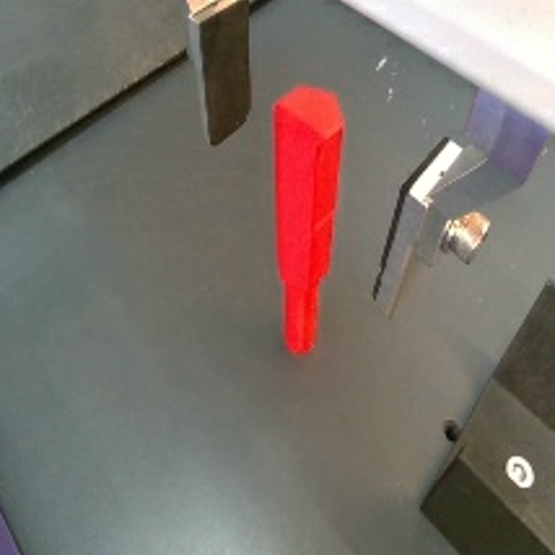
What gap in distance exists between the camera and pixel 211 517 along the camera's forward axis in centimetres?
16.5

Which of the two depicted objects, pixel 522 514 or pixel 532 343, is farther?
pixel 532 343

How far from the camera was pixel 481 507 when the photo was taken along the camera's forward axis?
0.428 ft

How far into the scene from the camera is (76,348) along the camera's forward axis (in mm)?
202

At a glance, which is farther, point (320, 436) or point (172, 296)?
point (172, 296)

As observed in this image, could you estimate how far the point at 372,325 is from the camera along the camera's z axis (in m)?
0.21

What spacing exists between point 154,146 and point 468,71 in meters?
0.24

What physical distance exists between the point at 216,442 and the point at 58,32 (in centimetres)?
23.0

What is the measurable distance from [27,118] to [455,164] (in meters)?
0.27

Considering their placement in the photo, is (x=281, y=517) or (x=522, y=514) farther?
(x=281, y=517)

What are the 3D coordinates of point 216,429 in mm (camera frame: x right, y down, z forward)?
(-27, 51, 182)

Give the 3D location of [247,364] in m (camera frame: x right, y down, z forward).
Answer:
(-0.014, 0.032, 0.197)

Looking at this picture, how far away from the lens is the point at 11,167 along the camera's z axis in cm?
26.6

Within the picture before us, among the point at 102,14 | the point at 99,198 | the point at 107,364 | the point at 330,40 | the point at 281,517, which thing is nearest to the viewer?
the point at 281,517

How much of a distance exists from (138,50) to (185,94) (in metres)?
0.04

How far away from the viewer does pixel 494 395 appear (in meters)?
0.18

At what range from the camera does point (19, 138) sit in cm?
25.6

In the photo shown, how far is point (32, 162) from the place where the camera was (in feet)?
0.88

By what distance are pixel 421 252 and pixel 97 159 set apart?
23.0 cm

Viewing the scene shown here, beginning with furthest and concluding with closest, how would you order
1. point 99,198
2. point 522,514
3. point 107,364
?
point 99,198 > point 107,364 > point 522,514

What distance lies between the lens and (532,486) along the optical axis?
0.533ft

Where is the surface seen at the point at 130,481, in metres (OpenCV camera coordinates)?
(-0.063, 0.065, 0.172)

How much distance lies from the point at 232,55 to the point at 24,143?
0.18m
